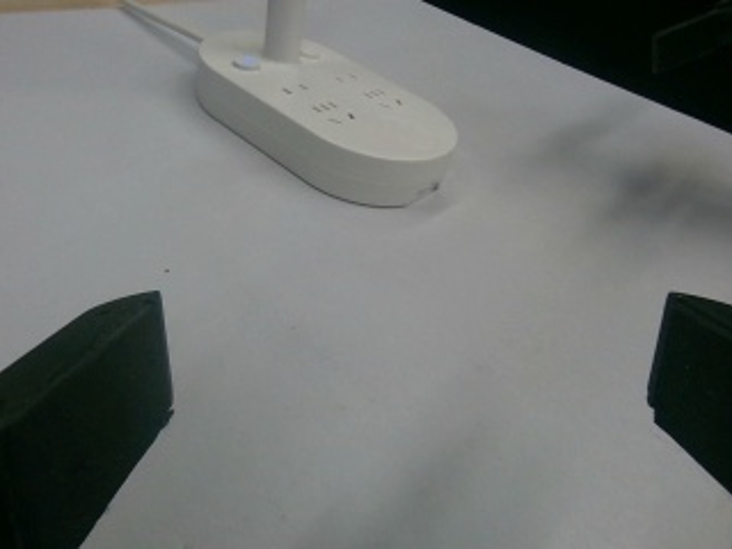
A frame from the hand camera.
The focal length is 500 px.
- the spot at (435, 449) z-depth: 6.7 in.
- straight-line distance the spot at (435, 449) to the spot at (53, 138): 9.5 in.
- depth to the spot at (138, 197): 9.2 in.
- true distance the spot at (346, 511) to the spot at (511, 371): 3.6 in.
- the spot at (53, 138) distance to camera: 10.0 in.
- the spot at (346, 511) vs the spot at (511, 371) nearer: The spot at (346, 511).
- lens-to-spot at (46, 490) distance: 2.4 in.
